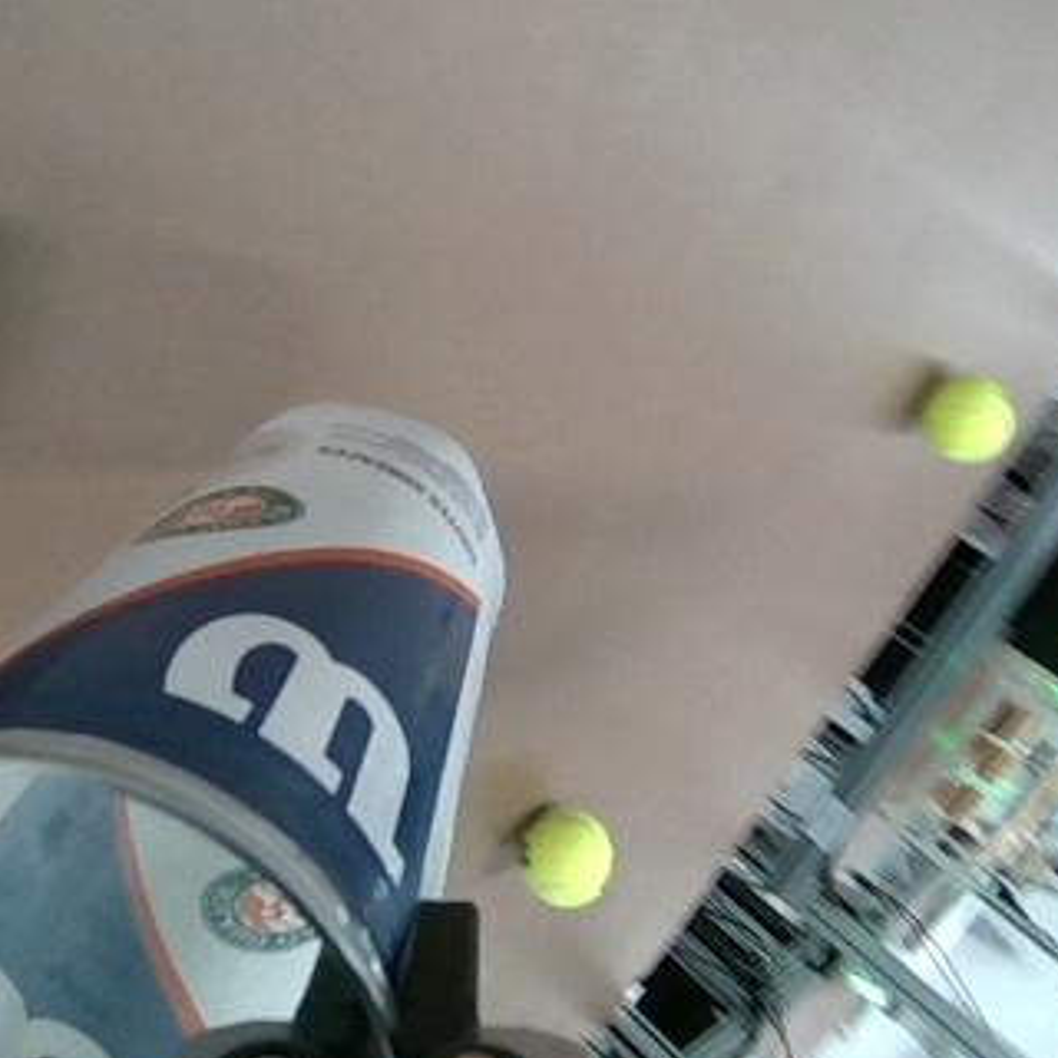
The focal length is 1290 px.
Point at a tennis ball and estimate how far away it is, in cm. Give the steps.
Location: (563, 848)
Opposite edges: (567, 808), (567, 907)
Span in pixels = 907 - 808 = 99 px
Real span: about 7.1 cm
Depth = focal length * real span / span in pixels = 1290 * 7.1 / 99 = 92.5 cm
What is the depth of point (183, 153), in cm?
36.8
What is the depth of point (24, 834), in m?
0.188
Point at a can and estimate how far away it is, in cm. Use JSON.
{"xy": [190, 798], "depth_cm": 13.1}
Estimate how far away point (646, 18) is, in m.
0.484
